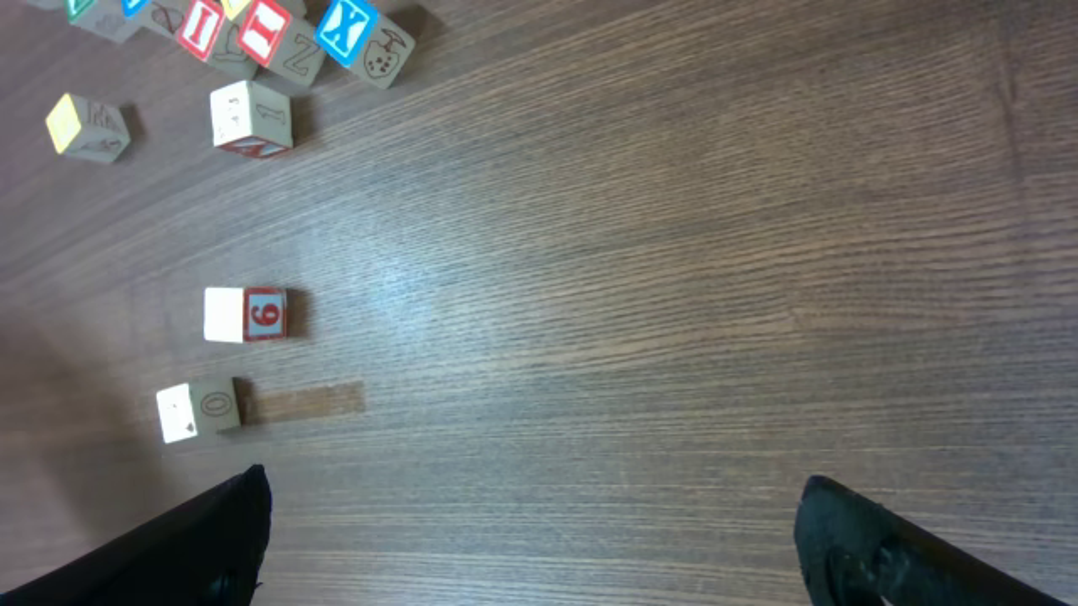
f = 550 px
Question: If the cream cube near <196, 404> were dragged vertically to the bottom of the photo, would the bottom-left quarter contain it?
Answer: yes

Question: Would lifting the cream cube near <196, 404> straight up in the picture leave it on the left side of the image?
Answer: yes

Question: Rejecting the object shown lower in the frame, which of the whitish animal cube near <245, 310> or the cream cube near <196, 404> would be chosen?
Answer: the whitish animal cube

